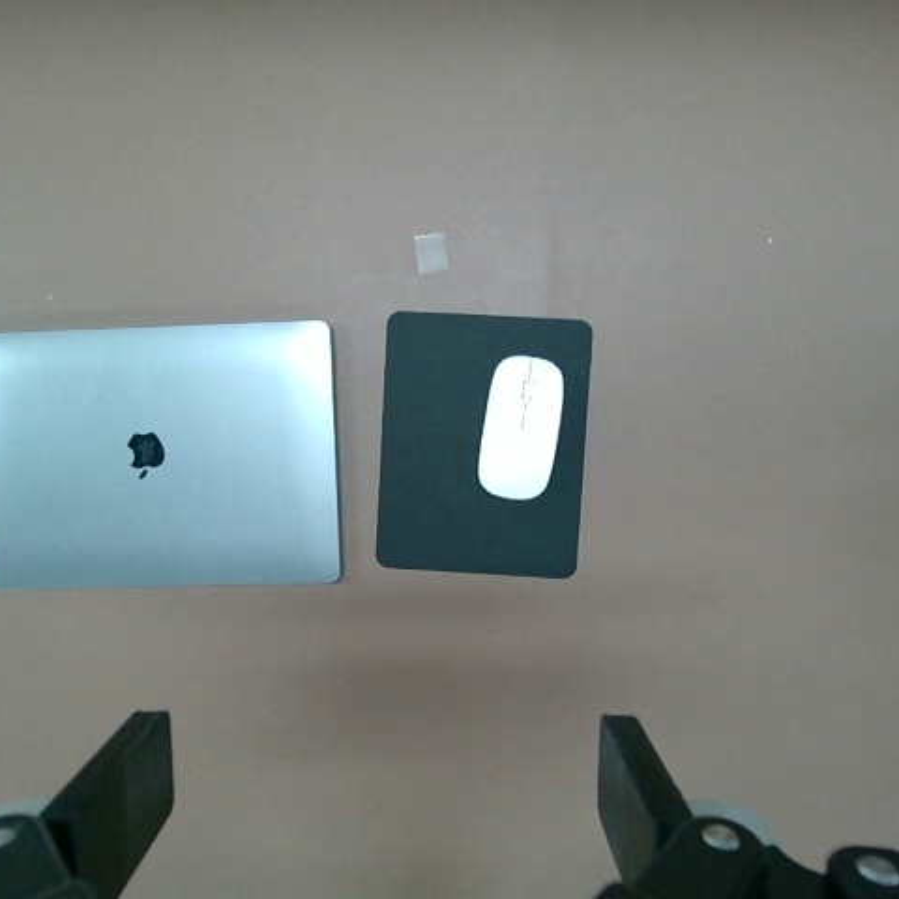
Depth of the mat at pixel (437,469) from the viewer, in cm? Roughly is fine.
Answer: 59 cm.
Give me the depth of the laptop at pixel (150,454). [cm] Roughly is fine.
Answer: 59 cm.
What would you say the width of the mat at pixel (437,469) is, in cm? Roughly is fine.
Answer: 16 cm.
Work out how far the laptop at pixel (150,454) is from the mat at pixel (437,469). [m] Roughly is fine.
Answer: 0.23 m.
